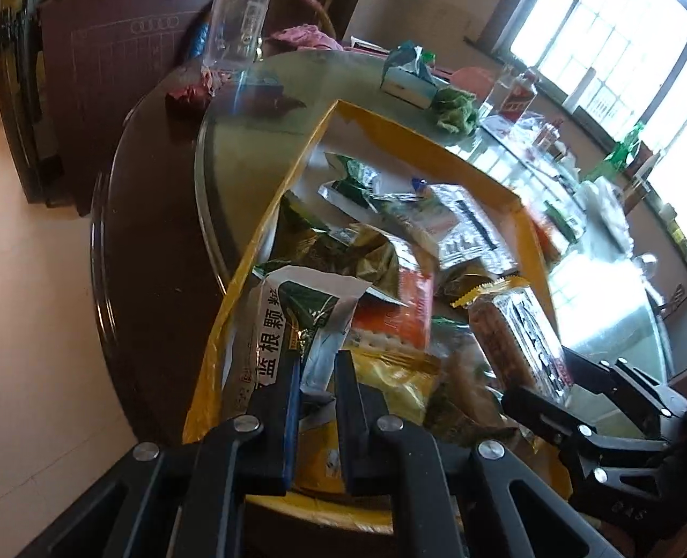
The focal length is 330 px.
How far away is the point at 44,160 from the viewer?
2.625 ft

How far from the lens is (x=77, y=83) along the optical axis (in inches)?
26.66

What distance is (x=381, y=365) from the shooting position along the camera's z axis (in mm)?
149

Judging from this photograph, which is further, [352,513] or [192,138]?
[192,138]

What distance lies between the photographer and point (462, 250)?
0.239m

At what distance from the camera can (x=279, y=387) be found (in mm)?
94

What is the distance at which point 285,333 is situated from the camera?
11.7 centimetres

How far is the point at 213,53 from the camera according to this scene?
363 mm

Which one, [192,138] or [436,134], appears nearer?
[192,138]

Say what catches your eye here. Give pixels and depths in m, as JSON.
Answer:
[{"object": "yellow tray", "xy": [428, 142], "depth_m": 0.304}]

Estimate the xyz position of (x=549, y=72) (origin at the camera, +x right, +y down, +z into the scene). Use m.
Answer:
(1.118, -1.074, 1.243)

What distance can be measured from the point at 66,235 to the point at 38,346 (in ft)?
1.424

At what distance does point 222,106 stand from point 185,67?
196 mm

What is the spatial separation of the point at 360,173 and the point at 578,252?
0.437 meters

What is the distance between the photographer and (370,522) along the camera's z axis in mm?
103

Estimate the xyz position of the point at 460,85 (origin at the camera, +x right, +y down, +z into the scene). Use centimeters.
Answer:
(31.9, -50.3, 72.5)

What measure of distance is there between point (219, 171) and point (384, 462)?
241 mm

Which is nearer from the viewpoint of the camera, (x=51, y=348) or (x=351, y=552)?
(x=351, y=552)
